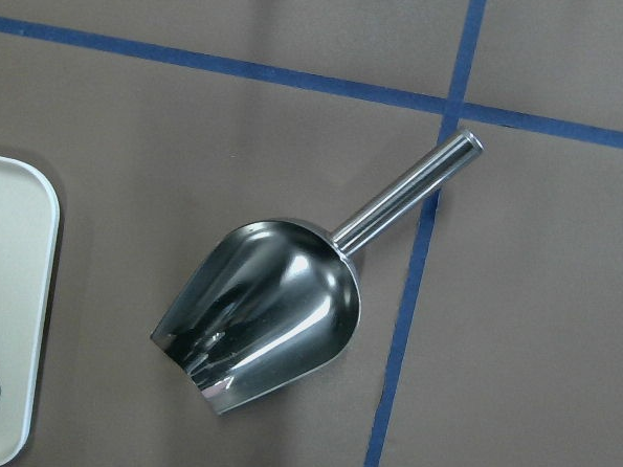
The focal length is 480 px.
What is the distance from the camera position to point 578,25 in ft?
0.96

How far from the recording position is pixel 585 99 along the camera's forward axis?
297 mm

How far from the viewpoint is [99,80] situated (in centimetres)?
32.0

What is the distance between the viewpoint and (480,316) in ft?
1.03

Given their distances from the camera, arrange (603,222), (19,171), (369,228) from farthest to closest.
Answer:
(19,171) → (603,222) → (369,228)

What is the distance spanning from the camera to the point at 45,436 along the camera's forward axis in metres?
0.35

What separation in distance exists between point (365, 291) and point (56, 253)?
0.703 feet

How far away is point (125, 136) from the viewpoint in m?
0.32

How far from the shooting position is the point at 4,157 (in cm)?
32.6

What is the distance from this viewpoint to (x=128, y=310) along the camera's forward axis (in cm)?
33.5

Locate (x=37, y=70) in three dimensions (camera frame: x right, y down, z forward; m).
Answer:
(-0.183, -0.109, 0.323)

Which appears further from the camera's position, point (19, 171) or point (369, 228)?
point (19, 171)

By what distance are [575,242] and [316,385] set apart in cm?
19.2

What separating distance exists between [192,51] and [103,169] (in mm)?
98

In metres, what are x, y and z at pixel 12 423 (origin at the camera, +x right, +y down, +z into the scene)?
(-0.216, 0.137, 0.349)

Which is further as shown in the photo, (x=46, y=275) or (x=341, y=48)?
(x=46, y=275)

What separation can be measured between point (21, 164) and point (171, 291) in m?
0.13

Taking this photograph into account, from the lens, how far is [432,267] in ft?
1.03

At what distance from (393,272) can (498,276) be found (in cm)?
6.8

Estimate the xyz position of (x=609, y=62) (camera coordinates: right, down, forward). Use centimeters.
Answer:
(18.2, -10.5, 29.4)

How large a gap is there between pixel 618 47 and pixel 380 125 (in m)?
0.15

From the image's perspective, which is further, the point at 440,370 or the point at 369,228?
the point at 440,370

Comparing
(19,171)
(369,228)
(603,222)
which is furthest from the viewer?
(19,171)
